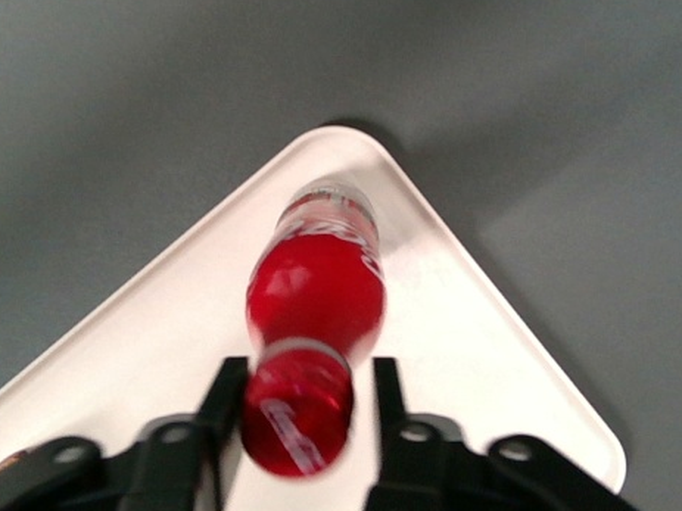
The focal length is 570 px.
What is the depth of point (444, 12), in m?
0.28
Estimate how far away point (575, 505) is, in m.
0.09
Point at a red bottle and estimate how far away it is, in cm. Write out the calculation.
Location: (318, 283)
Endpoints: (249, 333), (376, 337)
Span in the image = √((376 − 249)² + (337 − 333)²) = 127 px
Actual span ≈ 3.8 cm
Depth = focal length × actual span / span in the image = 570 × 3.8 / 127 = 17.1 cm
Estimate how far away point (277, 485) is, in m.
0.33
